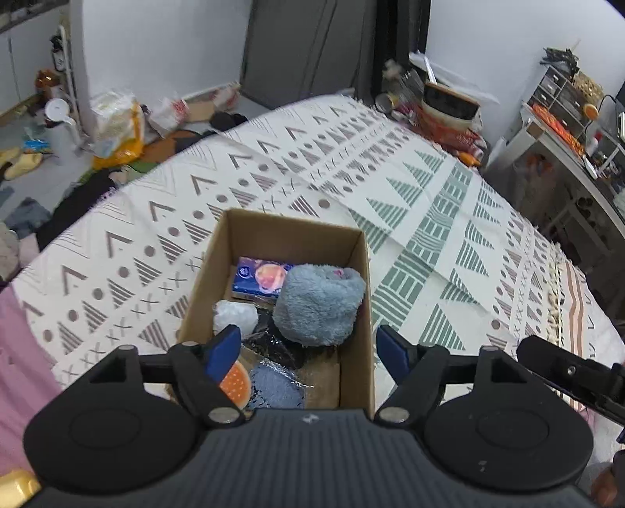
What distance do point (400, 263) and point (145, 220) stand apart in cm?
36.6

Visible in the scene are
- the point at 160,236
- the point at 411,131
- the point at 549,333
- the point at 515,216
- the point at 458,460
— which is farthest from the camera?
the point at 411,131

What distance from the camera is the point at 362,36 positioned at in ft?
2.096

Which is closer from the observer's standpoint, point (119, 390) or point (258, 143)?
point (119, 390)

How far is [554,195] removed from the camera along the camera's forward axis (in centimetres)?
73.2

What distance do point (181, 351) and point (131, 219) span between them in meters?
0.347

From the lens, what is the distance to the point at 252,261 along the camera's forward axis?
0.339 metres

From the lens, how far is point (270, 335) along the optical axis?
274mm

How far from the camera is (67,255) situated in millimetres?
298

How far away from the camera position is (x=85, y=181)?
2.507ft

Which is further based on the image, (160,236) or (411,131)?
(411,131)

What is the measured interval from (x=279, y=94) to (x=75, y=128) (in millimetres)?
1055

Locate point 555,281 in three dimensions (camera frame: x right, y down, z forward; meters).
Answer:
(0.560, 0.048, 0.485)

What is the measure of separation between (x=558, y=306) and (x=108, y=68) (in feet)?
5.343

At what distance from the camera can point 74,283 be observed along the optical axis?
0.933 feet

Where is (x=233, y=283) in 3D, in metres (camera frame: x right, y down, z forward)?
(-0.084, 0.025, 0.313)

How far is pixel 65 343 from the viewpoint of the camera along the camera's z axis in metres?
0.243

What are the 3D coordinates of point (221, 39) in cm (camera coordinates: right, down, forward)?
(-45.2, -113.5, 112.3)

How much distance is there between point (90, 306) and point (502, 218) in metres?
0.763

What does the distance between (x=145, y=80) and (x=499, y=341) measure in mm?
1501

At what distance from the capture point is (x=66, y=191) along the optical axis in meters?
0.751

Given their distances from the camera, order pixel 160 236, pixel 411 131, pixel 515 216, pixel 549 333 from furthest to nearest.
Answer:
pixel 411 131
pixel 515 216
pixel 549 333
pixel 160 236
